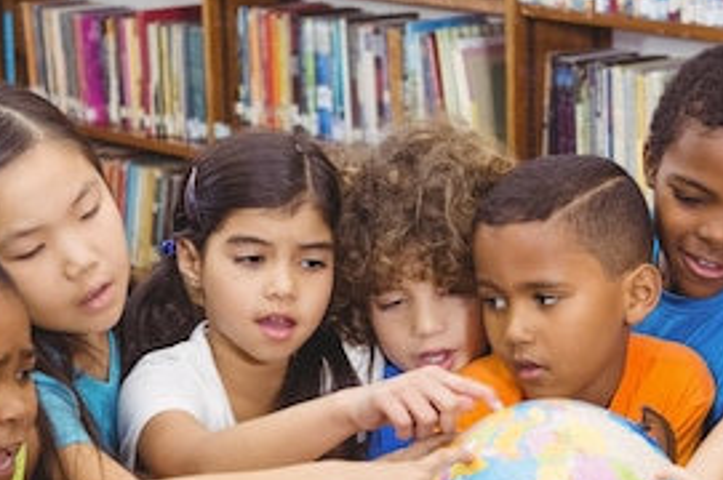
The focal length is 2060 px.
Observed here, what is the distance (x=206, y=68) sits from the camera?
6.21 meters

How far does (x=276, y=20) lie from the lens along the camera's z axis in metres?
5.95

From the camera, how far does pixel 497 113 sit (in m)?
5.38

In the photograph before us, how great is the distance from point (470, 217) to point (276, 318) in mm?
296

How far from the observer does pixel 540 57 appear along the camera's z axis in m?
5.19

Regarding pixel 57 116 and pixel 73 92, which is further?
pixel 73 92

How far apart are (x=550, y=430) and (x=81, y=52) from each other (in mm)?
4898

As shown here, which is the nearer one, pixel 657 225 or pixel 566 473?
pixel 566 473

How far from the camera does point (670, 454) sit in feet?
8.54

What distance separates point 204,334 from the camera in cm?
290

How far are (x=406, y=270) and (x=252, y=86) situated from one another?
342cm

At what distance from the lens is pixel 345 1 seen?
20.2 feet

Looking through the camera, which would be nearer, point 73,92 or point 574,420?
point 574,420

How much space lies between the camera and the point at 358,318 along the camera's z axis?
114 inches

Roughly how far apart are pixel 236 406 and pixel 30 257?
355 mm

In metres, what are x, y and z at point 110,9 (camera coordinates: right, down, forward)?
(-0.83, -0.76, 6.86)

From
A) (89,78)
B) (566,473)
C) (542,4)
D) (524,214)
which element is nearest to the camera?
(566,473)

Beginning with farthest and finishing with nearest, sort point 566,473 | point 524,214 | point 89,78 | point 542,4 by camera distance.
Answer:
point 89,78, point 542,4, point 524,214, point 566,473

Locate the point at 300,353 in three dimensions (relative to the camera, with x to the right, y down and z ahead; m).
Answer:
(-0.09, 0.16, 2.92)

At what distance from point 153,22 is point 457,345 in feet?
12.7

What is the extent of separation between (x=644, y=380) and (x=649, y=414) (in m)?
0.08

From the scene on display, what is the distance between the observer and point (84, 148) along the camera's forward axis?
2.86 m

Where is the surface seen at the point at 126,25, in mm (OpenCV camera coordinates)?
(-741, -677, 6547)
